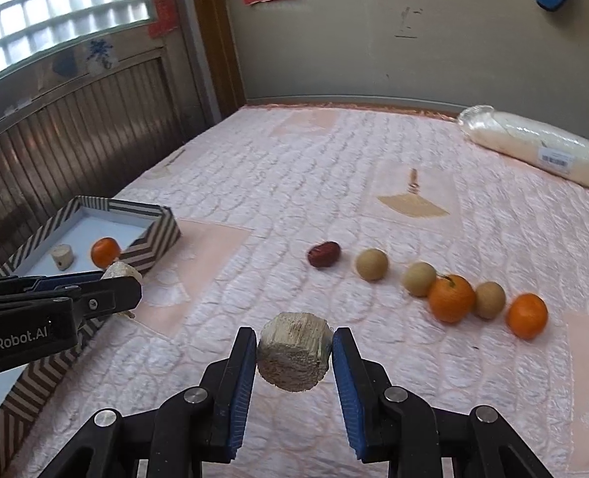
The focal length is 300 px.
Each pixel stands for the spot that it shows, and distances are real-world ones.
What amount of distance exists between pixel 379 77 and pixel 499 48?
0.317 metres

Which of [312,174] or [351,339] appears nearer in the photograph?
[351,339]

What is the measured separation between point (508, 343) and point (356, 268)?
5.10 inches

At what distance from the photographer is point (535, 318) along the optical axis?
15.2cm

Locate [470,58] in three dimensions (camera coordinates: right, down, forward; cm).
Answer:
(40.3, -42.2, 52.3)

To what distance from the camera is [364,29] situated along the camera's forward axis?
0.588 metres

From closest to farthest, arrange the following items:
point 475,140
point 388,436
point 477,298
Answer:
point 388,436 < point 477,298 < point 475,140

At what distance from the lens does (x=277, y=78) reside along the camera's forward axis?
0.763 metres

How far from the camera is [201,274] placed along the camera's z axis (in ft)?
0.842

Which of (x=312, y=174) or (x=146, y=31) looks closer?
(x=312, y=174)

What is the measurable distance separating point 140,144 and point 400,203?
57.8cm

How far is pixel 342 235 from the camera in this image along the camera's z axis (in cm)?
27.5

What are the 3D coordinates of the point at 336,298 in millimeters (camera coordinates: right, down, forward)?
(31, 44, 221)

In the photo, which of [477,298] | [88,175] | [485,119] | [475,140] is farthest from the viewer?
[88,175]

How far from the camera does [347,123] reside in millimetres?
504

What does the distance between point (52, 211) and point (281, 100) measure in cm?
64.4

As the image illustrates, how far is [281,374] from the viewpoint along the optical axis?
0.112 meters

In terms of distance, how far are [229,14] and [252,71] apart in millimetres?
196

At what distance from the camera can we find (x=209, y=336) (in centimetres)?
20.6

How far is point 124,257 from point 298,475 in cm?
22.0

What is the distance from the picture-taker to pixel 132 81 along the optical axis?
21.18 inches

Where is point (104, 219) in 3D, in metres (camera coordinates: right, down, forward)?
(-0.260, -0.032, 0.360)

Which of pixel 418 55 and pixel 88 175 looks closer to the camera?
pixel 88 175
